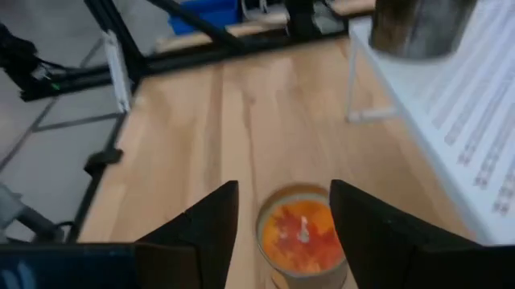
The distance from the fingertips to the candle can is 11.5 centimetres.
